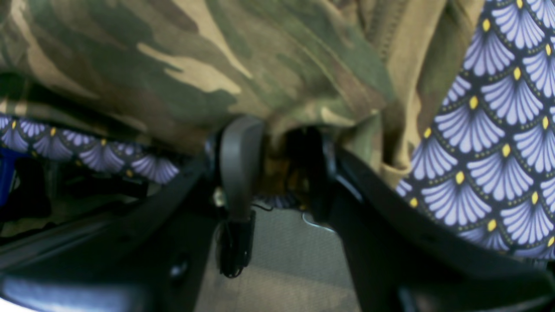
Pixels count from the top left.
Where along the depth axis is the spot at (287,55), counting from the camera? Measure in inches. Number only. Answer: 3.7
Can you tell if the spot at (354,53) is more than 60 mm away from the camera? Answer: yep
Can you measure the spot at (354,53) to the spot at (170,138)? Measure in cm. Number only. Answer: 9.1
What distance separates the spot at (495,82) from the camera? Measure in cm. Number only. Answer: 12.1
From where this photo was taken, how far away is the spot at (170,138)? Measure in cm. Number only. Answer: 11.5
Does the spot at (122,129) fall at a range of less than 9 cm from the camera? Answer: nope
